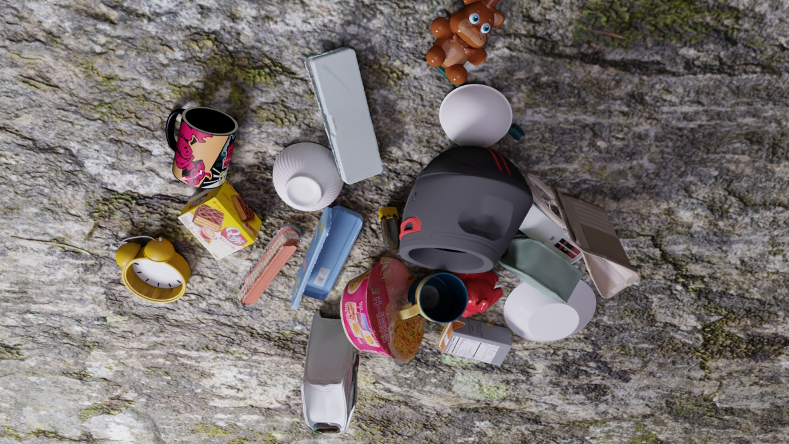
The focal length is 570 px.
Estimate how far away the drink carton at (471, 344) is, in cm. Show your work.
Edge pixels: (441, 332), (510, 348)
Real size ≈ 13.8 cm
Apparent size = sqrt((510 - 441)^2 + (348 - 332)^2) = 71 px
Distance = focal length * real size / apparent size = 570 * 13.8 / 71 = 110.8 cm
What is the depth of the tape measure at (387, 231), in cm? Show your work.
Edge pixels: (387, 206), (394, 250)
Real size ≈ 7.5 cm
Apparent size = sqrt((394 - 387)^2 + (250 - 206)^2) = 45 px
Distance = focal length * real size / apparent size = 570 * 7.5 / 45 = 95.0 cm
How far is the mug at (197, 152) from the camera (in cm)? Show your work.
Edge pixels: (201, 106), (201, 188)
Real size ≈ 12.5 cm
Apparent size = 188 - 106 = 82 px
Distance = focal length * real size / apparent size = 570 * 12.5 / 82 = 86.9 cm
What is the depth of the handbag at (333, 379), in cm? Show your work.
Edge pixels: (334, 318), (326, 432)
Real size ≈ 21.4 cm
Apparent size = sqrt((334 - 326)^2 + (432 - 318)^2) = 114 px
Distance = focal length * real size / apparent size = 570 * 21.4 / 114 = 107.0 cm
